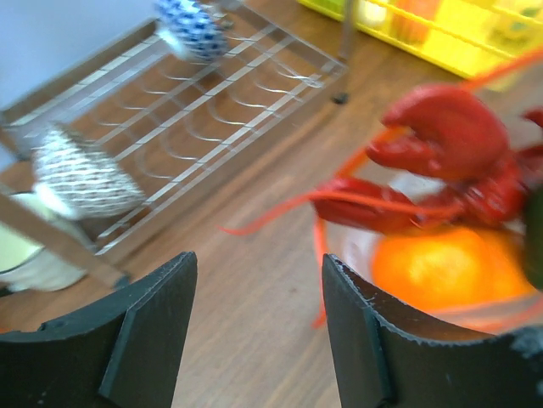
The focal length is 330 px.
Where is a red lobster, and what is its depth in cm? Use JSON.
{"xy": [442, 135], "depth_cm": 15.7}
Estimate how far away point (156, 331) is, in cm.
9.7
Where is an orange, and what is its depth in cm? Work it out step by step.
Position in the image: (450, 267)
Edges: (445, 227), (457, 306)
Size in pixels = √((457 − 445)² + (306 − 227)²) = 80 px
Real size ≈ 4.7 cm
Distance from the camera = focal length × real size ÷ size in pixels = 330 × 4.7 ÷ 80 = 19.4 cm
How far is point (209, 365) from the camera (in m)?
0.340
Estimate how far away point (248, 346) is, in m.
0.347
